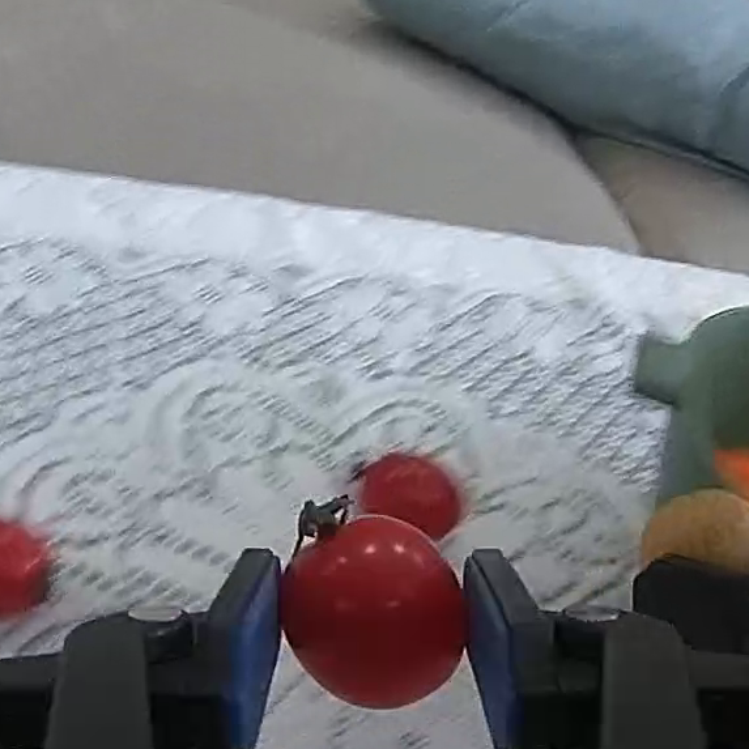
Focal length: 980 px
**Question:** Held up at the same distance, which would hide a smaller area of the wall behind it, the red cherry tomato at [374, 604] or the blue cushion at [635, 50]?
**Answer:** The red cherry tomato.

**Question:** To move the blue cushion at [635, 50] toward the middle of the image, do I slide it right or left?
**Answer:** Left.

